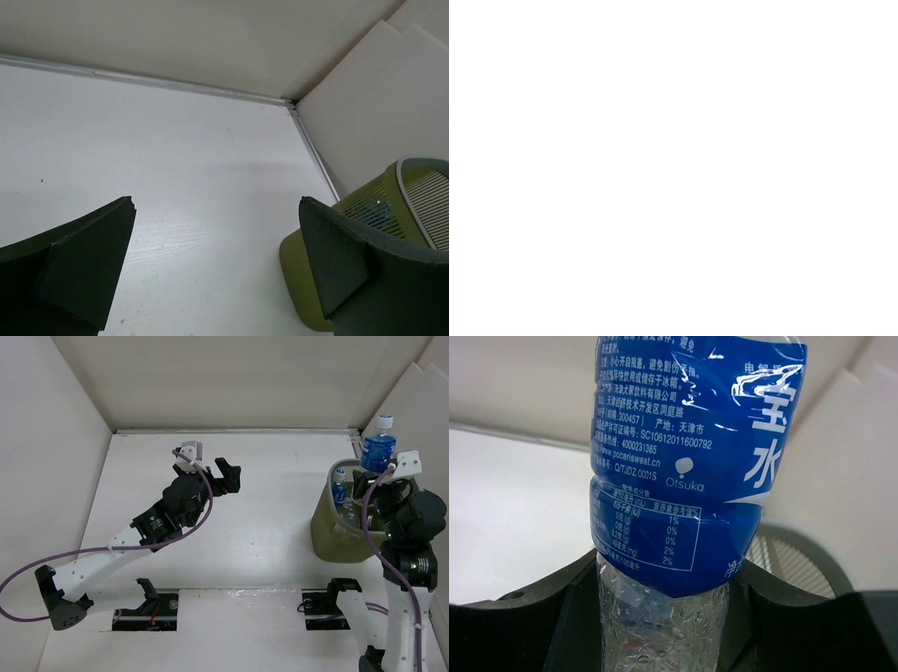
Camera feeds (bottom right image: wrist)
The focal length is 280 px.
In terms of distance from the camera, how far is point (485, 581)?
49.8 cm

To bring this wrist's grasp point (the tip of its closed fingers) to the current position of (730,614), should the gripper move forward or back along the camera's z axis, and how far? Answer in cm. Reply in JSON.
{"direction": "back", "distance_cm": 4.9}

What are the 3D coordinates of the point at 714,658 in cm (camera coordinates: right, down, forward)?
(1.5, 5.9, 10.6)

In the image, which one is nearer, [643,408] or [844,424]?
[643,408]

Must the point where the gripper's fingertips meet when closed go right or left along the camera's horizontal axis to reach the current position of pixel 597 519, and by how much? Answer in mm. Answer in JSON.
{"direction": "left", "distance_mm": 20}

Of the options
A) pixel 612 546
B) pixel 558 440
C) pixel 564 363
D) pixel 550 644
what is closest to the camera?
pixel 550 644

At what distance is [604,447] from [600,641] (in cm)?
7.7

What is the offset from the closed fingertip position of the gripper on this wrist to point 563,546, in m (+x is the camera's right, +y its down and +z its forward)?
(-0.223, 0.064, 0.419)

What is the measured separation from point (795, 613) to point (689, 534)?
3.8 centimetres

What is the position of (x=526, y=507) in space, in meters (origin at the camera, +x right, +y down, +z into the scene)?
(-0.329, 0.003, 0.612)

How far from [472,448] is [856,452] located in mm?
872

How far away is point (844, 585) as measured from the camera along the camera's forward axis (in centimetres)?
26.5

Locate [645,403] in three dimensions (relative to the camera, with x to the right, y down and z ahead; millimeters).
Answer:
(-8, -27, 72)

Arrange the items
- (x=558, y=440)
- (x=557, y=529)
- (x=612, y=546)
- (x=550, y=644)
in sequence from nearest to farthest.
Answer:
1. (x=550, y=644)
2. (x=612, y=546)
3. (x=557, y=529)
4. (x=558, y=440)

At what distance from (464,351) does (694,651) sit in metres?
0.828

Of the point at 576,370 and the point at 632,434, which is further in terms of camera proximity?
the point at 576,370

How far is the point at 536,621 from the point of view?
0.061 m

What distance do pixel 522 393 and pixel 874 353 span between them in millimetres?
794

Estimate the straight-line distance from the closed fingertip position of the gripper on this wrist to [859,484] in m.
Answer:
0.467

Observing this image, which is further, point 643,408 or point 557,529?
point 557,529

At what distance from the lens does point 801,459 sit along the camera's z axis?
659mm

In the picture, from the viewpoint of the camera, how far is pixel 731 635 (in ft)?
0.327

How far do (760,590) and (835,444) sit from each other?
593 millimetres

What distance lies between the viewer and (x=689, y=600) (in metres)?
0.092

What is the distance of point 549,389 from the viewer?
684 mm

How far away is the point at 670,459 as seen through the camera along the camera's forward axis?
7.4 cm

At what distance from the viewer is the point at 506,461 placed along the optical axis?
0.689 m
